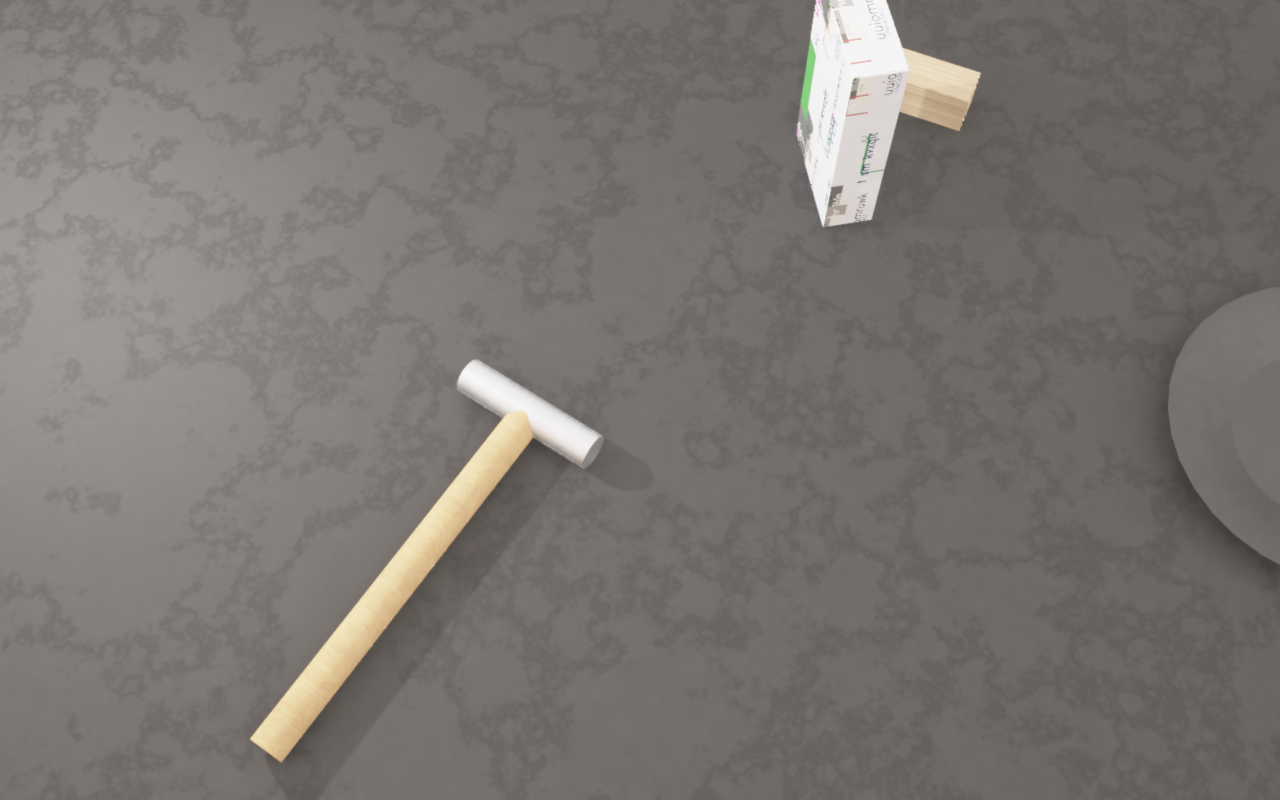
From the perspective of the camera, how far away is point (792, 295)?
39.30 inches

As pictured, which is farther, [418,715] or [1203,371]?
[1203,371]

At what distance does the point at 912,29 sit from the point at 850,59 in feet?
0.878

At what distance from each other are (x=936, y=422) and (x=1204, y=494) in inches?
7.29

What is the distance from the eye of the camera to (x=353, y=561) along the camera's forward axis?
2.984 ft

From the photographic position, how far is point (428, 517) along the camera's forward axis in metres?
0.898

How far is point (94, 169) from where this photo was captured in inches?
41.63

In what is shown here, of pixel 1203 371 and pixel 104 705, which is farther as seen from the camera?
pixel 1203 371

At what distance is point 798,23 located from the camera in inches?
43.89

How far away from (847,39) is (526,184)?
0.290m

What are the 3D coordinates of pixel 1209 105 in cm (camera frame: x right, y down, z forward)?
(46.2, -23.9, 107.2)

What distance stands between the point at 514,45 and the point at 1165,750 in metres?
0.732

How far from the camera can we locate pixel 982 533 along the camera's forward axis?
0.913 metres

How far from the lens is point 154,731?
2.821 ft

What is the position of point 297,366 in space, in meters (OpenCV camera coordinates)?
(-0.253, -0.025, 0.977)

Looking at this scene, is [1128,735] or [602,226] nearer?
[1128,735]

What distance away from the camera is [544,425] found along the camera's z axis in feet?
3.036

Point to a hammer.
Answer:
(428,542)
